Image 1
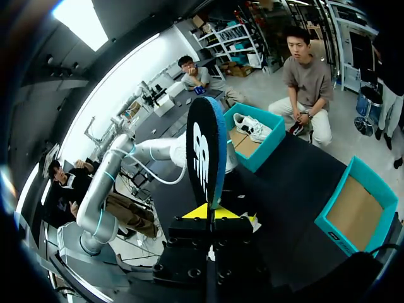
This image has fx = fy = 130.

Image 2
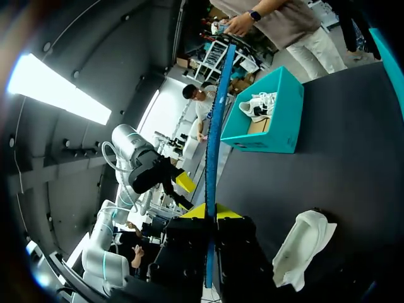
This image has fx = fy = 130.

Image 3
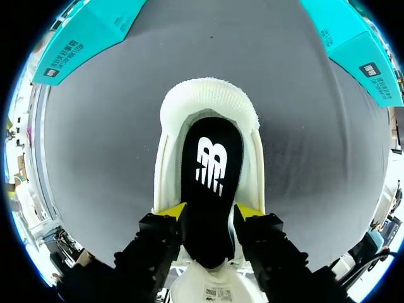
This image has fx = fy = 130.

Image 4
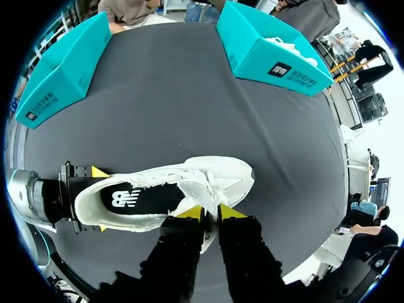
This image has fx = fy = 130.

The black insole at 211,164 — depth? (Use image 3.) 0.13 m
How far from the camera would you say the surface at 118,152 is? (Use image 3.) 0.17 m
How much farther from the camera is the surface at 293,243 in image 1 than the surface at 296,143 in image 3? 0.22 m
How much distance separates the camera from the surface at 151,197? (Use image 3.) 0.18 m
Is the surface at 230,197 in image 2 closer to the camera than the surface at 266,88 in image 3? No
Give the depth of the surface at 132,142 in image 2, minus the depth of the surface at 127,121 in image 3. 0.18 m
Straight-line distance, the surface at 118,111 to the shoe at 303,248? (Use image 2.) 5.01 m
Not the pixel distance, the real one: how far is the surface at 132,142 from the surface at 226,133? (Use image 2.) 0.47 m
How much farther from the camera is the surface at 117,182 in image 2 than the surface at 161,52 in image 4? 3.76 m
